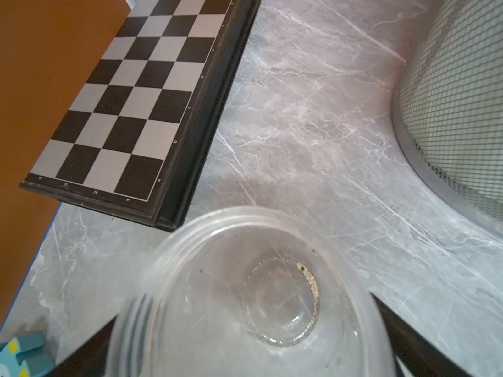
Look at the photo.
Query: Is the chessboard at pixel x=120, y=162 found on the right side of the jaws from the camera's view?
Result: no
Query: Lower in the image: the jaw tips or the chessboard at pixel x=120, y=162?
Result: the jaw tips
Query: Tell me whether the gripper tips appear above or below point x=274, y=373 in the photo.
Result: above
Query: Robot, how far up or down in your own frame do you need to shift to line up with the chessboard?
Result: up by 1.9 cm
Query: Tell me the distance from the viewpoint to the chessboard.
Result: roughly 19.1 cm
